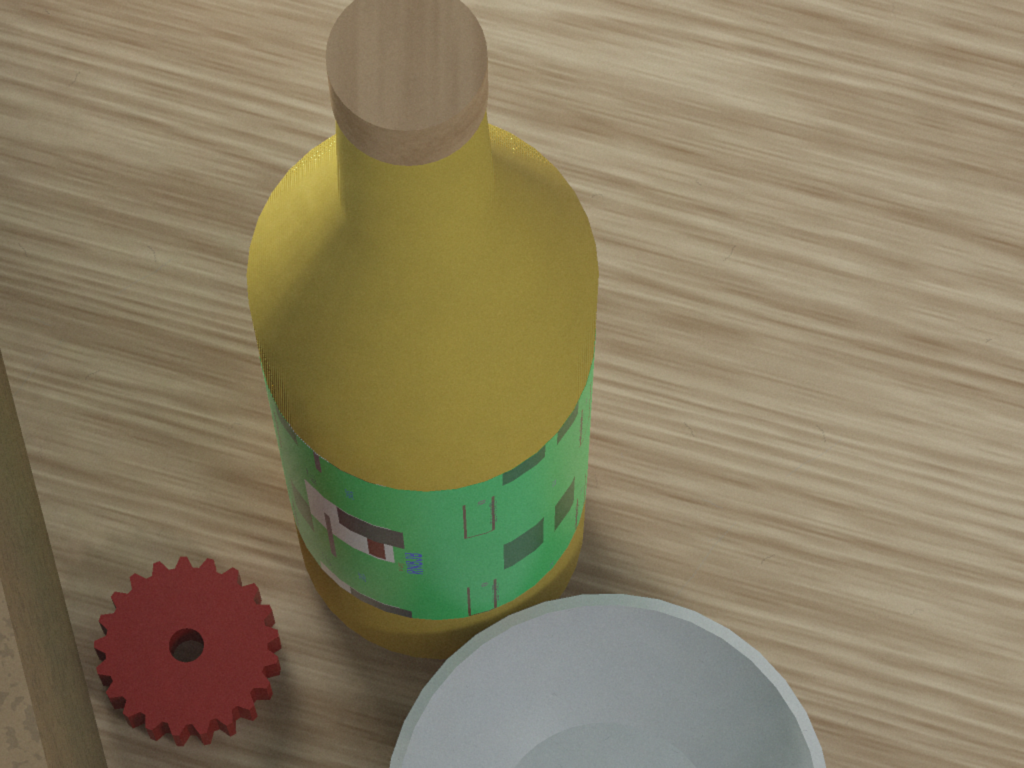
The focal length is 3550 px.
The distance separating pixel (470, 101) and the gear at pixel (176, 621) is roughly 11.8 in.
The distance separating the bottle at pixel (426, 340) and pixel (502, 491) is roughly 3.2 in.
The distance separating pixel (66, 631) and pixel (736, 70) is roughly 9.6 in.
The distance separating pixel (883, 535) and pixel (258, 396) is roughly 6.7 in.
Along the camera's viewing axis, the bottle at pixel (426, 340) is 28.8 in out.
